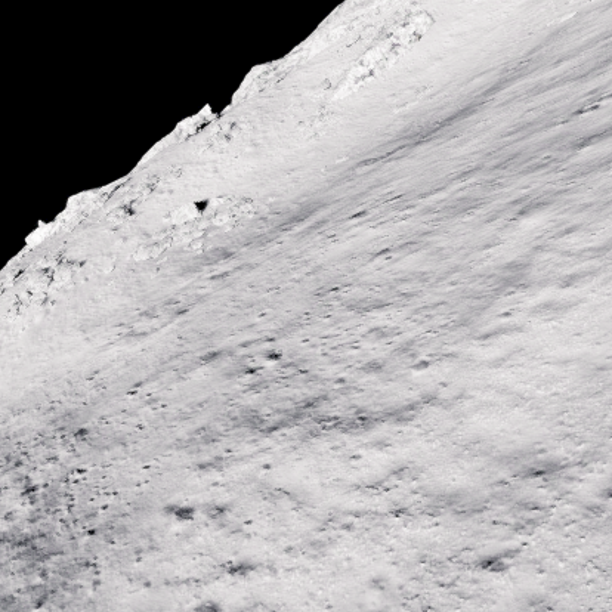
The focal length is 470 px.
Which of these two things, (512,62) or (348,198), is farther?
(512,62)

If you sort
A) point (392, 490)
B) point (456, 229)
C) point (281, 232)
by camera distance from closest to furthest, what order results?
point (392, 490) < point (456, 229) < point (281, 232)

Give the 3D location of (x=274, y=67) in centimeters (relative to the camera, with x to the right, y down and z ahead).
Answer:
(-356, -2957, 6115)

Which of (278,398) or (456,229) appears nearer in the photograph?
(278,398)

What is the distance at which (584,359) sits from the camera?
9.72m

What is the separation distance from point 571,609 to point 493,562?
4.71ft

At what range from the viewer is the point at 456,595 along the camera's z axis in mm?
7655

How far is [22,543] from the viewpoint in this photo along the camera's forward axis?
16532 millimetres

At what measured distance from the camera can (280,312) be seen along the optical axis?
2025cm

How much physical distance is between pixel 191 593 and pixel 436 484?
6.26 metres

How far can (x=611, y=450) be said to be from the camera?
7870 mm

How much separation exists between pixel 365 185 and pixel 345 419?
18.7 m

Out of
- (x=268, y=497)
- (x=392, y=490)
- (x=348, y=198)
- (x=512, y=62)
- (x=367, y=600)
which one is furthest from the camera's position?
(x=512, y=62)

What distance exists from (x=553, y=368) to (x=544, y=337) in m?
1.06

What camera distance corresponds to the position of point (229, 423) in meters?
15.7

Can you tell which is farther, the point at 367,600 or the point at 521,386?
the point at 521,386

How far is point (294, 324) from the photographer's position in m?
18.6

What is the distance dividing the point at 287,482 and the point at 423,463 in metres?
3.78

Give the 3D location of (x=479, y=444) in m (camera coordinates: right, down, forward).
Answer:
(3.80, 3.01, 9.79)

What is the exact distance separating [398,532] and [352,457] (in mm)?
2568

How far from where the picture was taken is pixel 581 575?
22.1ft

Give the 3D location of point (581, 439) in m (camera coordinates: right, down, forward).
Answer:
(5.30, 2.57, 8.39)

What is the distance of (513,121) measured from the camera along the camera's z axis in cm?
2207
